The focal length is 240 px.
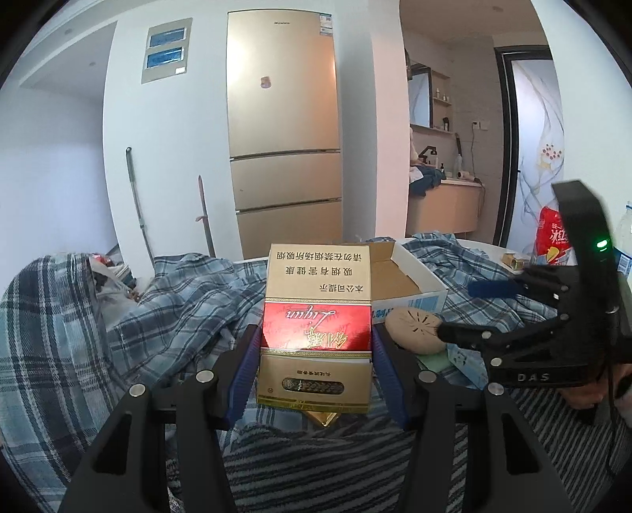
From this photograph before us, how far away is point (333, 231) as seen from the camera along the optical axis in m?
1.233

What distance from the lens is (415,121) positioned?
1.723m

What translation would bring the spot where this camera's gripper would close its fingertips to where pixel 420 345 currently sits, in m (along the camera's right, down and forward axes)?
(0.106, 0.044, 0.088)

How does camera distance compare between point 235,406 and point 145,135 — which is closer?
point 235,406

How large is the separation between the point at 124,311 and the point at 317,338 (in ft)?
1.083

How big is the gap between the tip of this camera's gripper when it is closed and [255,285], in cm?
28.5

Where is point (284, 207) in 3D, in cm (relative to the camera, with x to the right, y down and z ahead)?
(-14.4, -27.5, 110.7)

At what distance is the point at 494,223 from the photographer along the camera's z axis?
1.641m

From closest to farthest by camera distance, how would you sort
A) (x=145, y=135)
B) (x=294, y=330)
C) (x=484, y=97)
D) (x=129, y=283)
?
(x=294, y=330) → (x=129, y=283) → (x=145, y=135) → (x=484, y=97)

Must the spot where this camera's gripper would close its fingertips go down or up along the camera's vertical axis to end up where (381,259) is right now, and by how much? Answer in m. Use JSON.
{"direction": "up", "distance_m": 0.049}

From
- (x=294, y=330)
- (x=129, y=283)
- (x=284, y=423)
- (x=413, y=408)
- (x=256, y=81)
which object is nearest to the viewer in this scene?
(x=413, y=408)

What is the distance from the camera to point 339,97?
1419mm

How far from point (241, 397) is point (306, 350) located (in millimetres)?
41

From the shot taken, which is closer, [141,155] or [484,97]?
[141,155]

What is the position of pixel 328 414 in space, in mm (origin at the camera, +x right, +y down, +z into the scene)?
(10, 119, 167)

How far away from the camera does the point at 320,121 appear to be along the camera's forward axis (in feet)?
3.238

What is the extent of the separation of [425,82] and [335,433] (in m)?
2.369

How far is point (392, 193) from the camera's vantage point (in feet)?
4.408

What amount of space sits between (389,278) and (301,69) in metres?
1.045

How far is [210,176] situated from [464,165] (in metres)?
2.101

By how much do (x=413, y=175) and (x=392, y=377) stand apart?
1.523 meters

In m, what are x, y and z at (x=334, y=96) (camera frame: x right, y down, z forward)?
(0.089, -0.808, 0.952)

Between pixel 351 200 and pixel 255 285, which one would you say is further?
pixel 351 200

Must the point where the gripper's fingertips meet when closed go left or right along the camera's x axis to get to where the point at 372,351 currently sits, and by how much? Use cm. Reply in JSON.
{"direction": "right", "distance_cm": 2.7}

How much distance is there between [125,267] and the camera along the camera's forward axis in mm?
398

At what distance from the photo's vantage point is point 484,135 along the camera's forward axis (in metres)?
1.480

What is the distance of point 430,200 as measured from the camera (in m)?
1.418
